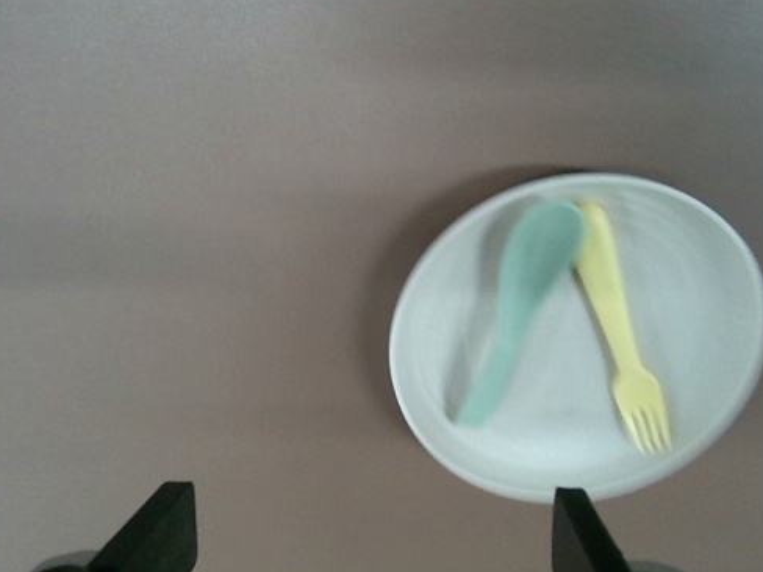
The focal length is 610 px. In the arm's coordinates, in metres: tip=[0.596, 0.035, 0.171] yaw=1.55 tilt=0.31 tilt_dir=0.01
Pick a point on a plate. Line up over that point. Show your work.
Plate: pixel (698, 300)
Spot straight below the gripper: (389, 278)
Gap right in the image ≈ 0.168 m
Gap up in the image ≈ -0.016 m
Image right, in the arm's axes = (cos(yaw), sin(yaw)) = (cos(1.55), sin(1.55)) = (0.021, 1.000)
Image up, in the arm's axes = (-sin(yaw), cos(yaw)) = (-1.000, 0.021)
Move = gap right · image right + gap up · image up = 0.168 · (0.021, 1.000) + (-0.016) · (-1.000, 0.021) = (0.020, 0.168) m
Target = tip + move = (0.596, 0.035) + (0.020, 0.168) = (0.616, 0.203) m
Distance to move = √(0.020² + 0.168²) = 0.169 m
Lined up before moving (within 0.02 m)? 0.169 ≥ 0.02, so no
